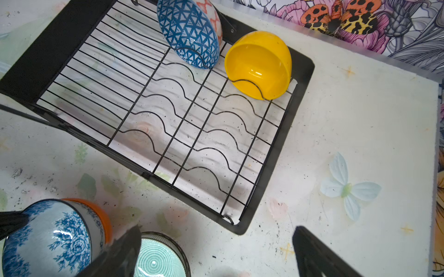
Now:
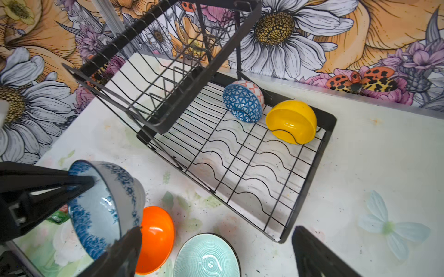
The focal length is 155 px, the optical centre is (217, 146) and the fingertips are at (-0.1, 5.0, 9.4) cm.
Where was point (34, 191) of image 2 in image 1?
out of view
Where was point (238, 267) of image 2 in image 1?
[184, 270]
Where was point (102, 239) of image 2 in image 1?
out of view
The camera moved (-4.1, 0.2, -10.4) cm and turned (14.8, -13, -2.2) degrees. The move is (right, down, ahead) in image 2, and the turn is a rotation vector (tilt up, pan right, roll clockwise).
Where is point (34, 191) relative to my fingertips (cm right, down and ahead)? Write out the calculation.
Match in image 1: out of view, so can't triangulate
Estimated depth ~ 16.6 cm
Right of the camera ~ -19.6 cm
Down from the camera ~ 4.4 cm
Offset = (right, down, depth) - fingertips = (-19.6, 4.4, 16.6) - (-0.1, 5.0, 9.4) = (-19.5, -0.6, 7.2) cm
If I closed now, would that point be between the fingertips? no
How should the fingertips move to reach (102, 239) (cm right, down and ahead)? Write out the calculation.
Match in image 1: out of view, so can't triangulate
Estimated depth ~ 21.2 cm
Right of the camera ~ -15.8 cm
Down from the camera ~ 11.8 cm
Offset = (right, down, depth) - fingertips = (-15.8, 11.8, 21.2) - (-0.1, 5.0, 9.4) = (-15.7, 6.8, 11.8) cm
If I closed now, would that point be between the fingertips? no
